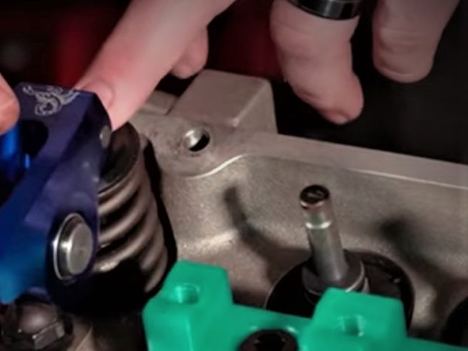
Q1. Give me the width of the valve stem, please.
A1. 8 mm

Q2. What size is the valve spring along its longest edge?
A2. 44 mm

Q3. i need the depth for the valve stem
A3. 532 mm

